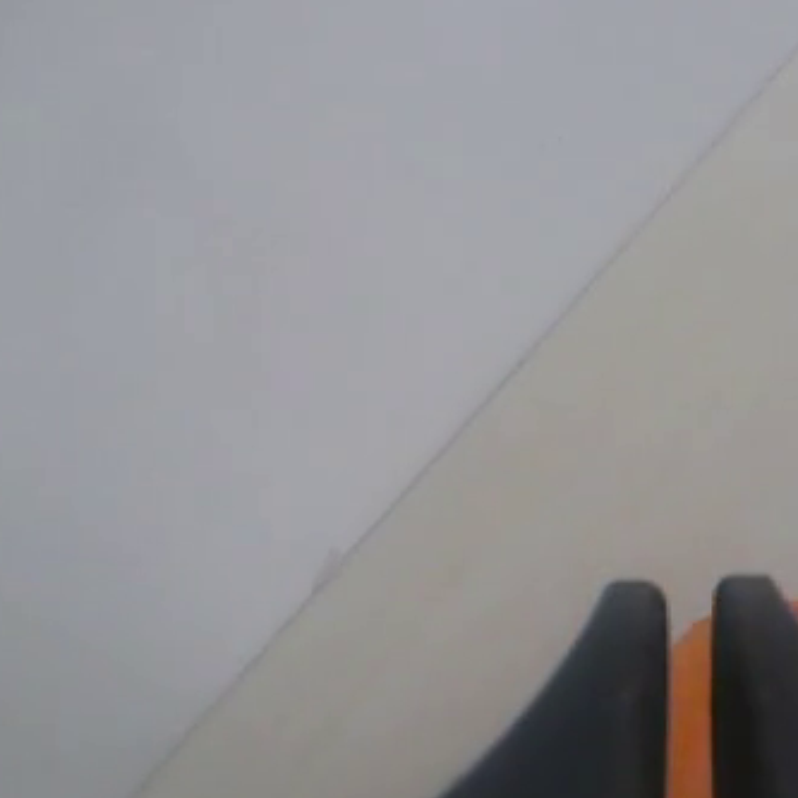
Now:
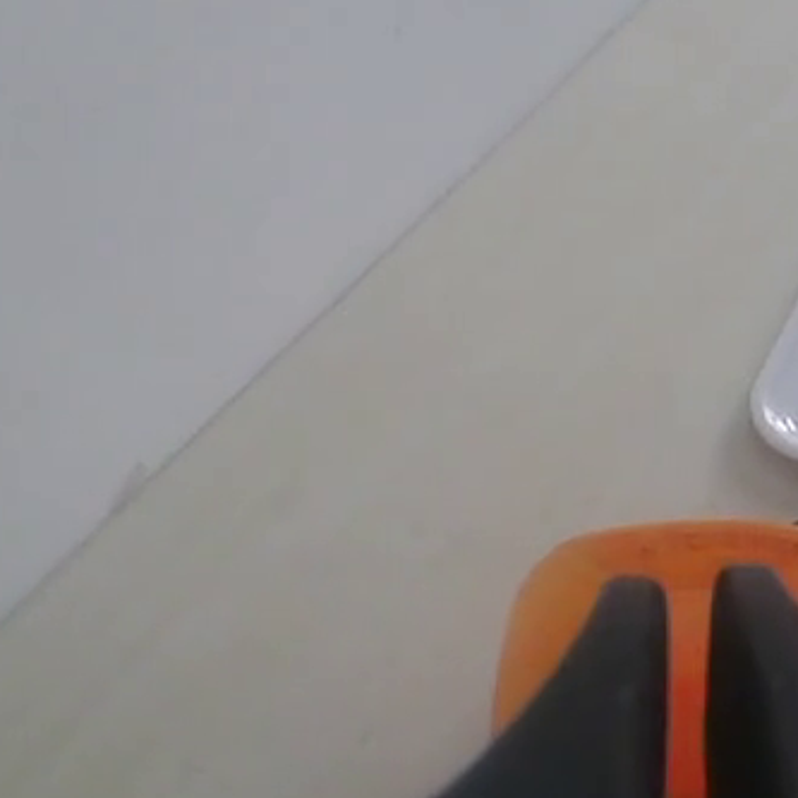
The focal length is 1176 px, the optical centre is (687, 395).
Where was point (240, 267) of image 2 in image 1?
[414, 367]
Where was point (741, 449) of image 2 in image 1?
out of view
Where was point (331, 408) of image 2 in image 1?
[497, 488]
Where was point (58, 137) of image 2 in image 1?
[262, 272]
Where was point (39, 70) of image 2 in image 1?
[245, 218]
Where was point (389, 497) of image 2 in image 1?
[551, 568]
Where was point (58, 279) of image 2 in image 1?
[265, 391]
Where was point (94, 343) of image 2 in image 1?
[295, 444]
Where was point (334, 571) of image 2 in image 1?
[505, 638]
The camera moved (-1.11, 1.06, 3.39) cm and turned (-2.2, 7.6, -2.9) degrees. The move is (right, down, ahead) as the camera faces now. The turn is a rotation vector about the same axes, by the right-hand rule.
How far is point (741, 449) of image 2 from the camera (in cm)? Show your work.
Match in image 1: out of view, so can't triangulate
Depth by eye ~ 47.5 cm
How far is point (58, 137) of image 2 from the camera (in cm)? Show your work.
Match in image 1: (262, 272)
Lens distortion: too large to triangulate
Depth by eye ~ 38.0 cm
